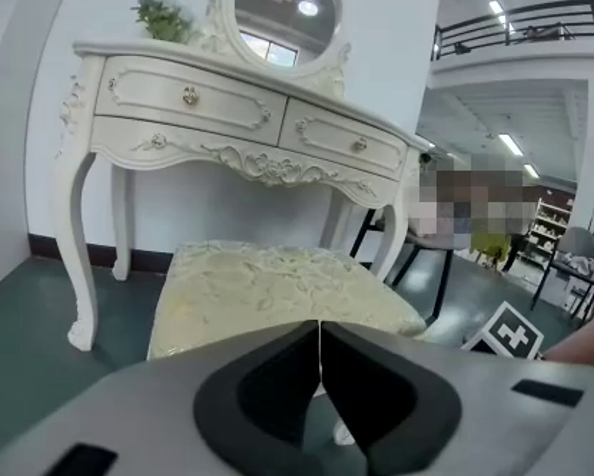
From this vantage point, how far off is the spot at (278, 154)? 47.5 cm
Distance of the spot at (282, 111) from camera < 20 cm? No
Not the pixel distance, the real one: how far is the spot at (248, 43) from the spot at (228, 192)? 60.1 cm
